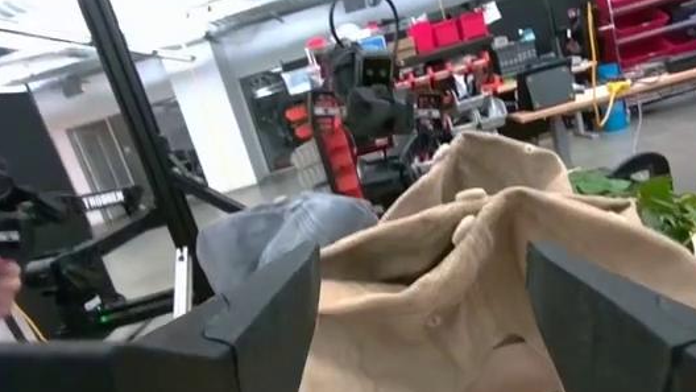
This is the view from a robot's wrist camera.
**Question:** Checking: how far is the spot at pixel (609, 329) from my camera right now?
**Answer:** 2.7 inches

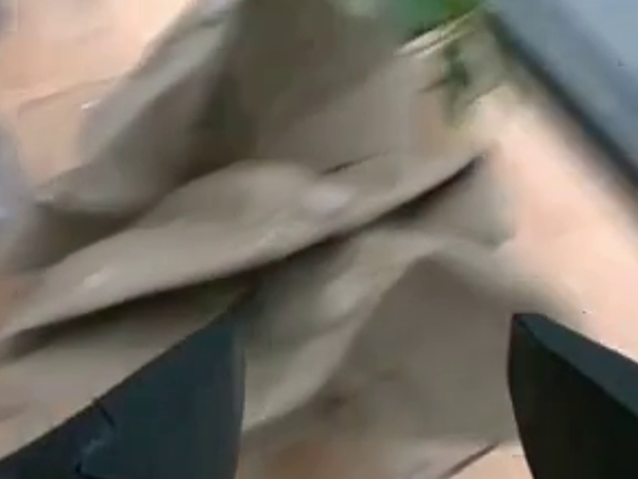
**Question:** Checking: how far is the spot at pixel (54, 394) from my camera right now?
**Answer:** 8.5 inches

